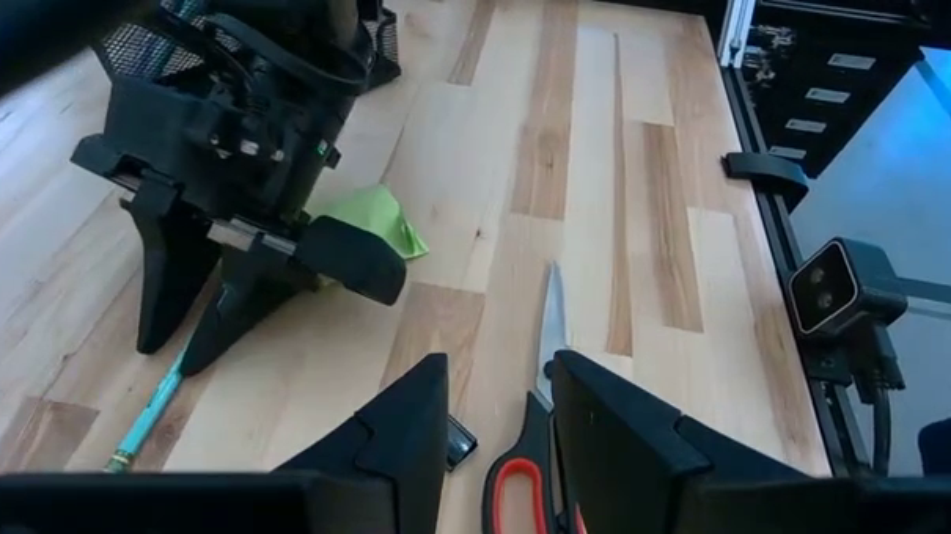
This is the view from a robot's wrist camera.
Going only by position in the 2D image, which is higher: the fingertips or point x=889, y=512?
The fingertips.
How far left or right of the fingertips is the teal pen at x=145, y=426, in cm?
16.3 centimetres left.
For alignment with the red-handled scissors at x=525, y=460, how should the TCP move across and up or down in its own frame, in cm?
2.2 centimetres right / 10.5 centimetres down.
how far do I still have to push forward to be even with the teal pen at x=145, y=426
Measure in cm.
11.1 centimetres.
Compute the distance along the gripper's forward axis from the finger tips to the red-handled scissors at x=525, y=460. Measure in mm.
103 millimetres.
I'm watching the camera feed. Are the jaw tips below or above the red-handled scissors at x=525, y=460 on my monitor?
Above.
